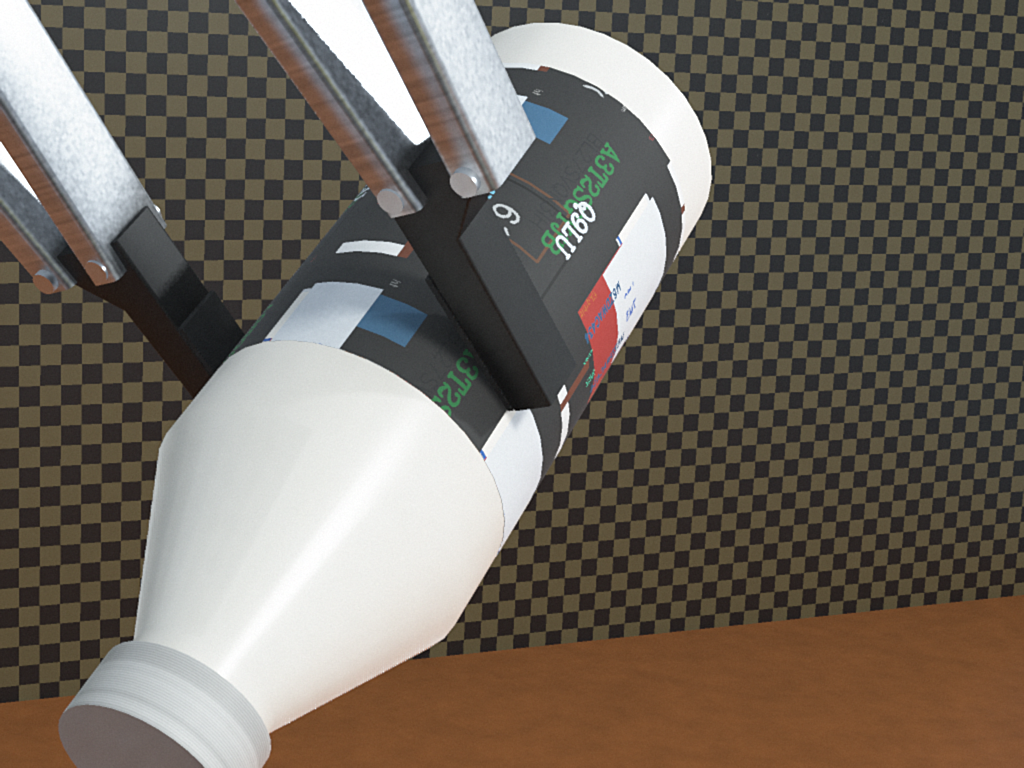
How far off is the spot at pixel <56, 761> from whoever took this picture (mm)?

2859 millimetres

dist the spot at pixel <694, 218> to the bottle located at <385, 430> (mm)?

109 millimetres

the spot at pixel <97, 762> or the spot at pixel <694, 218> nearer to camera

The spot at pixel <97, 762>

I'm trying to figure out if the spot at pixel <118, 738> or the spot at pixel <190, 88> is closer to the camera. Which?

The spot at pixel <118, 738>

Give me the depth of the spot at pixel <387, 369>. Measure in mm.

315 millimetres

